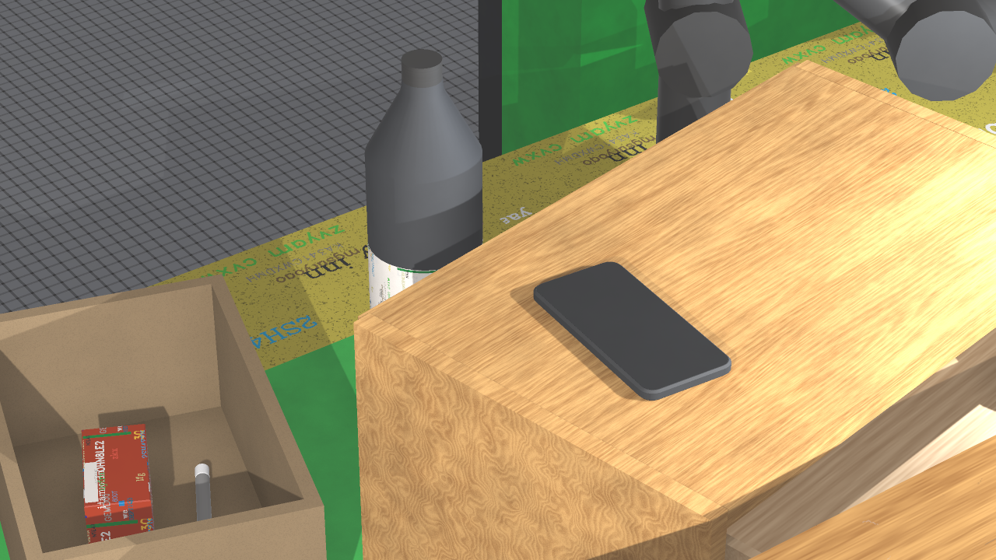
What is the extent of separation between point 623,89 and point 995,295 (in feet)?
4.188

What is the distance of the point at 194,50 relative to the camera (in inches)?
167.97

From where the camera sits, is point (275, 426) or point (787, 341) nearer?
point (787, 341)

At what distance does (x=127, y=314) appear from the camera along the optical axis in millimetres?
1857

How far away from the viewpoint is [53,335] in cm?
184.5

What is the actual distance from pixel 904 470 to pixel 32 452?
0.678 metres

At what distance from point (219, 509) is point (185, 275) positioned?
330mm

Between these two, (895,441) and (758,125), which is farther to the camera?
(758,125)

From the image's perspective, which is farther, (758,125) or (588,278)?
(758,125)

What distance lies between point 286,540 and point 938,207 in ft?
1.688

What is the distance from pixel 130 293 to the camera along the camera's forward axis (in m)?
1.856

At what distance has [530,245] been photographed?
1676 mm

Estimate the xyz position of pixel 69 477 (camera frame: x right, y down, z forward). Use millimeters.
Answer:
(-328, 151, 1856)

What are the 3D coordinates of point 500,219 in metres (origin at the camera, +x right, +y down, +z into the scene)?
(0.002, -0.054, 2.171)

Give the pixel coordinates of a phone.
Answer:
(632, 330)

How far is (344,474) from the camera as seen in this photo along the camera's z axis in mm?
1863

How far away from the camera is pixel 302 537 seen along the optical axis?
1.650 meters

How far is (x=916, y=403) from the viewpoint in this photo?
171.4 centimetres
